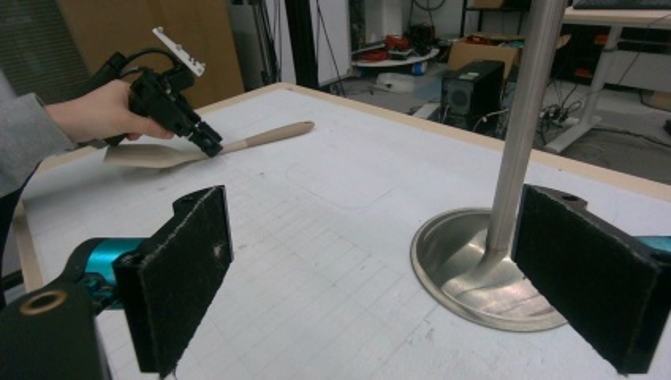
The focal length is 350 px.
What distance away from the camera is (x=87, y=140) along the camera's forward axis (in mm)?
420

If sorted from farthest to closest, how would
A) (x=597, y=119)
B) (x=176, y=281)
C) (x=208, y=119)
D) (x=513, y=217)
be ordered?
(x=597, y=119)
(x=208, y=119)
(x=513, y=217)
(x=176, y=281)

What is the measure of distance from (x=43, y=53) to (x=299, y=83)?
1.815 m

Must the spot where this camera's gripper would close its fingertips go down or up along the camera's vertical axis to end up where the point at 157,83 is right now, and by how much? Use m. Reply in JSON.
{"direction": "up", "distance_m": 0.143}

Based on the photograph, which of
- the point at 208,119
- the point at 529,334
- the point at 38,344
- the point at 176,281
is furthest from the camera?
the point at 208,119

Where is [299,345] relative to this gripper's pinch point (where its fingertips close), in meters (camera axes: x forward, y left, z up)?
(0.145, 0.035, -0.111)

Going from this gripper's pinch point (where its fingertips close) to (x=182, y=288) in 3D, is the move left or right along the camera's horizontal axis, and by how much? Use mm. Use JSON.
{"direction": "left", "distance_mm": 41}

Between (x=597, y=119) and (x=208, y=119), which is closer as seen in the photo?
(x=208, y=119)

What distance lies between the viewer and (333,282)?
1.000ft

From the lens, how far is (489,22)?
300.9cm

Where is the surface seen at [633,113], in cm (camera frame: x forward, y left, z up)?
(198.2, -173.3, 44.2)

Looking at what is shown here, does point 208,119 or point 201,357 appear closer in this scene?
point 201,357

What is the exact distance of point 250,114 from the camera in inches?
26.50

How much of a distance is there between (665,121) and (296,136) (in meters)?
2.283

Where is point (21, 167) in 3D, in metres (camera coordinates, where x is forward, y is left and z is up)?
(0.378, 0.348, 0.025)

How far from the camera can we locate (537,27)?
201 mm

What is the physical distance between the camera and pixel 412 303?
0.919 ft

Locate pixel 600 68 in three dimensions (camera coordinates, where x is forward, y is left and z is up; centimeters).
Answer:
(158.8, -123.5, 56.0)

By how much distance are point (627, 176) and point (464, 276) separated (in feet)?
0.883

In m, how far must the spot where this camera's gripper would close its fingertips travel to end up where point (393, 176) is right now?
0.336

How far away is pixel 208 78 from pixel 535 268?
6.815 feet

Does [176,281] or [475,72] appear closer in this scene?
[176,281]

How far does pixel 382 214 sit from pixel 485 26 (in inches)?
130.24

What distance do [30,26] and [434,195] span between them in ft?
9.057

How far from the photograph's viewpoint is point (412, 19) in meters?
3.390

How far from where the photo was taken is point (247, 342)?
26.3cm

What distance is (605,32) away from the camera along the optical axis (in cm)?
219.9
